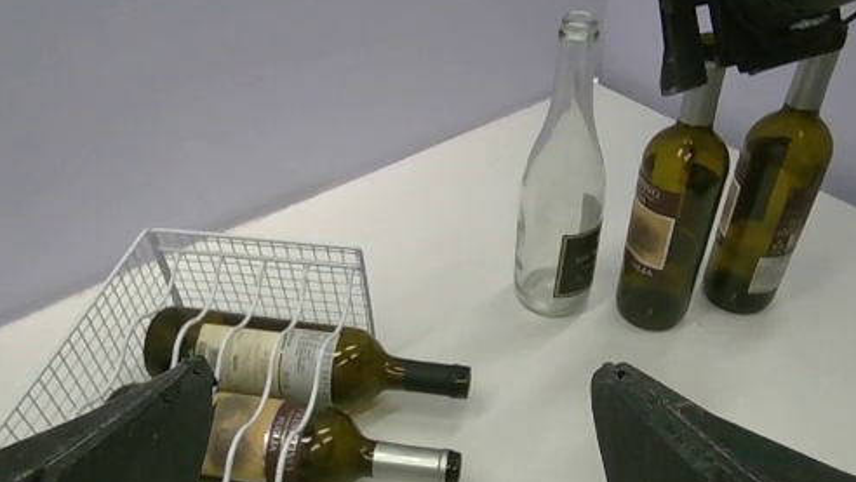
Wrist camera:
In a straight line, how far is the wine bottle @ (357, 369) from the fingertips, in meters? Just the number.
0.450
